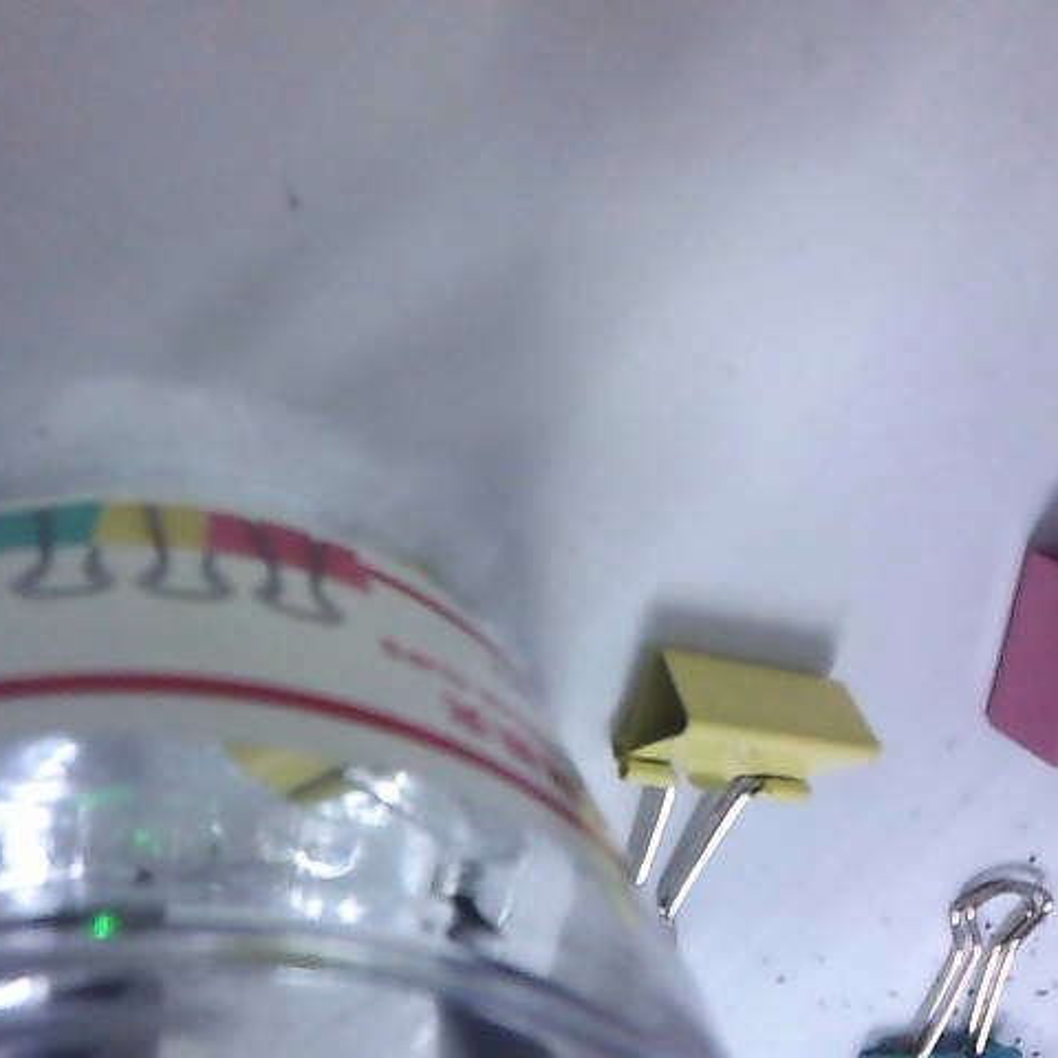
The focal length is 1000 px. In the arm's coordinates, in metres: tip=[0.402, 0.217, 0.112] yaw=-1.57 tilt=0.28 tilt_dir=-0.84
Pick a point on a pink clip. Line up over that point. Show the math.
Pink clip: pixel (1045, 682)
Spot straight below the gripper: (288, 767)
Gap right in the image ~ 0.093 m
Gap up in the image ~ 0.007 m
Image right, in the arm's axes = (cos(yaw), sin(yaw)) = (cos(-1.57), sin(-1.57)) = (0.001, -1.000)
Image up, in the arm's axes = (-sin(yaw), cos(yaw)) = (1.000, 0.001)
Move = gap right * image right + gap up * image up = 0.093 * (0.001, -1.000) + 0.007 * (1.000, 0.001) = (0.007, -0.093) m
New position = tip + move = (0.402, 0.217) + (0.007, -0.093) = (0.409, 0.124) m
Distance to move = sqrt(0.007**2 + (-0.093)**2) = 0.093 m
Lined up to begin with (within 0.02 m)? 0.093 >= 0.02, so no
